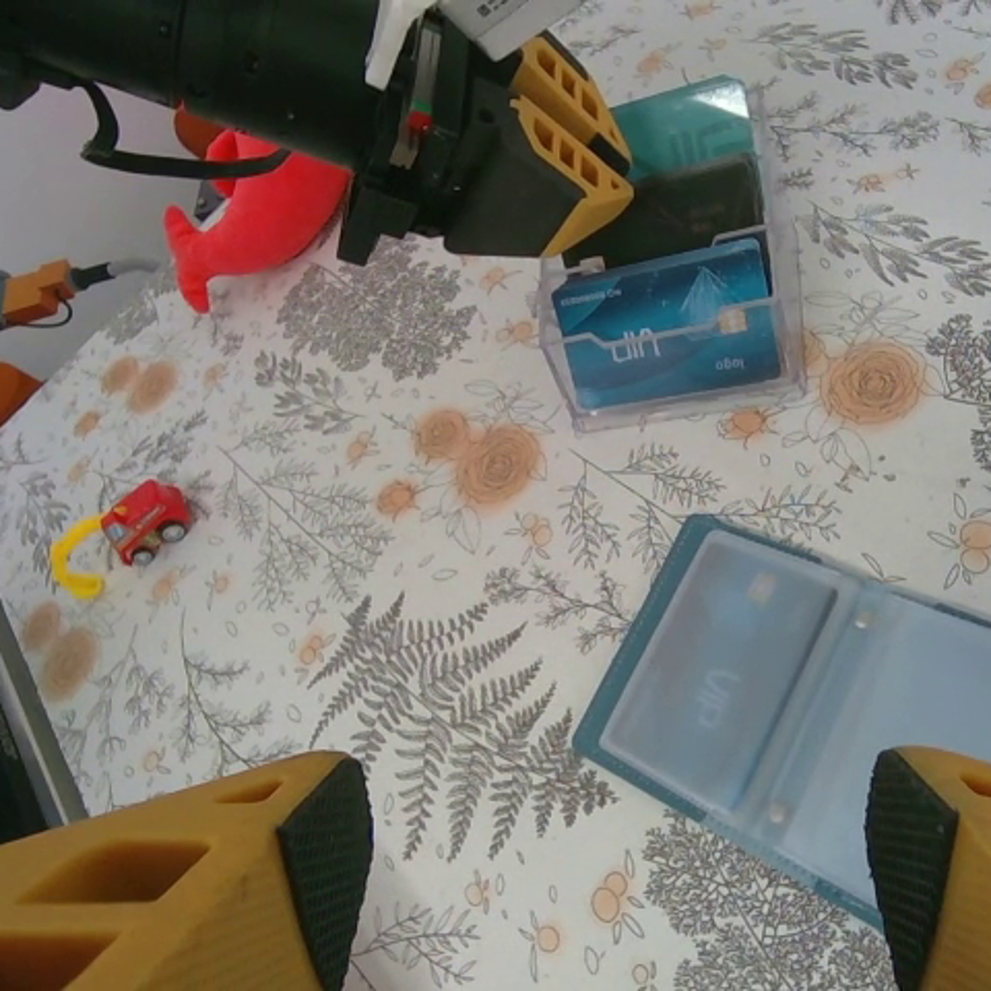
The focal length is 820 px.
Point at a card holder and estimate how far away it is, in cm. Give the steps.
Location: (841, 705)
Edges: (785, 873), (893, 589)
Apparent size = sqrt((893 - 785)**2 + (873 - 589)**2) = 304 px
True size ~ 10.2 cm
Distance from the camera = focal length * true size / apparent size = 820 * 10.2 / 304 = 27.5 cm
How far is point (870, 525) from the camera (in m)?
0.308
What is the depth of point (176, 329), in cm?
54.1
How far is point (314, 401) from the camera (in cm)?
45.7
